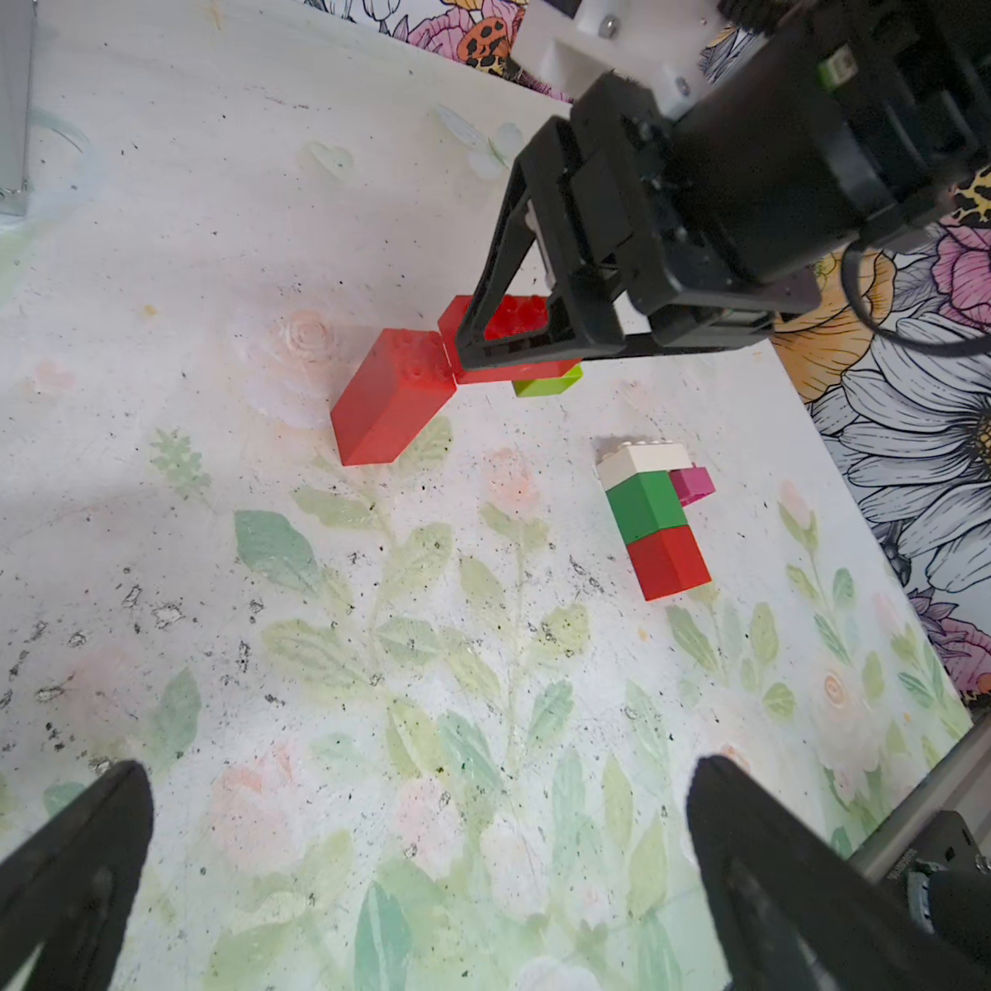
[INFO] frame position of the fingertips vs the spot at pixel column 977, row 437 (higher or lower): lower
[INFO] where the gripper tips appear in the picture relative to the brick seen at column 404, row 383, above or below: below
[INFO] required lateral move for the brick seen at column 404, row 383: left
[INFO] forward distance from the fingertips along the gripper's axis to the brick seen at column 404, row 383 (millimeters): 182
